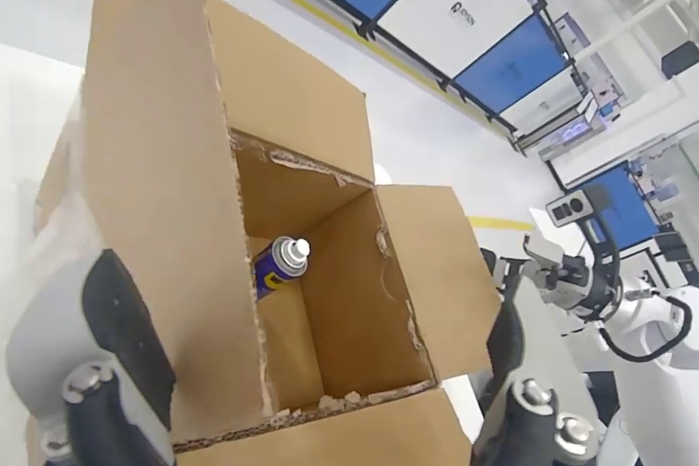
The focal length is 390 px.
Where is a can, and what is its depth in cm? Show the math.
Pixel: (279, 267)
Endpoints: (267, 245), (289, 282)
Span in the image = √((289 − 267)² + (282 − 245)²) = 43 px
Actual span ≈ 4.3 cm
Distance from the camera = focal length × actual span ÷ span in the image = 390 × 4.3 ÷ 43 = 39.0 cm
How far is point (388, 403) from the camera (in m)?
0.308
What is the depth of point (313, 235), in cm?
51.0
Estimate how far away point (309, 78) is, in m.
0.403
